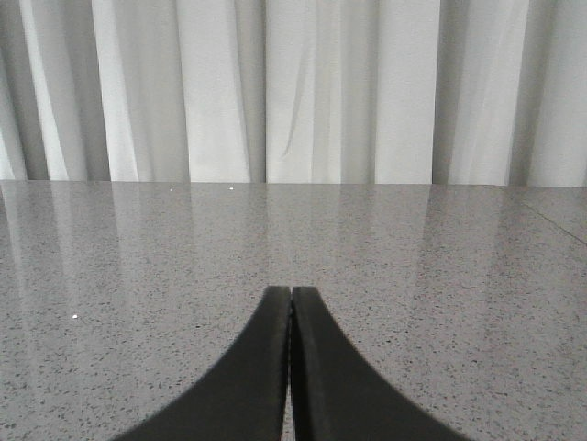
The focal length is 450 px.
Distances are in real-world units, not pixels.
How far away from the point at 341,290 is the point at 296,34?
0.416m

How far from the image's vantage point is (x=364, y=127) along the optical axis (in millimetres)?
736

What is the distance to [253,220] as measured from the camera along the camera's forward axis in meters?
0.585

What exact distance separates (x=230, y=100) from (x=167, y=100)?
0.325 ft

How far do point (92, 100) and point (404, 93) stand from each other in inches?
19.52

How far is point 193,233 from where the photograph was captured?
542 millimetres

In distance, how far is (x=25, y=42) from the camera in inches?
27.28

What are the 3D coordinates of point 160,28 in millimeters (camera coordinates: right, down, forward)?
(-192, -267, 670)

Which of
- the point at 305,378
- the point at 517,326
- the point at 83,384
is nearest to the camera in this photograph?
the point at 305,378

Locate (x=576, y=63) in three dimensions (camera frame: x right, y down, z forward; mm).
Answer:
(419, -213, 666)

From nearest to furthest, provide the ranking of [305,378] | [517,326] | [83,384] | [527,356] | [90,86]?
1. [305,378]
2. [83,384]
3. [527,356]
4. [517,326]
5. [90,86]

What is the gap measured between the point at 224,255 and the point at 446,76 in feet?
1.535

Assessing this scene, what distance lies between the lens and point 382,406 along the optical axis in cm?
6.5

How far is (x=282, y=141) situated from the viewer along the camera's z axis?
2.398 ft

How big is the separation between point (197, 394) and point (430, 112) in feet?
2.318

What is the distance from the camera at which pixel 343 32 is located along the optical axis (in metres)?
0.666

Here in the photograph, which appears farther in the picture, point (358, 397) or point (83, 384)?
point (83, 384)

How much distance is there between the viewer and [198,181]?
762 millimetres

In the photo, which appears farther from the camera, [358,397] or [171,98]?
[171,98]

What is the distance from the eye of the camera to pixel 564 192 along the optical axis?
2.364 feet

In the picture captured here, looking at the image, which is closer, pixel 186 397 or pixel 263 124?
pixel 186 397

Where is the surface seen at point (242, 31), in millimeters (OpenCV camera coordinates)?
(-72, -269, 686)

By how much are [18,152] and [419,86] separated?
658mm
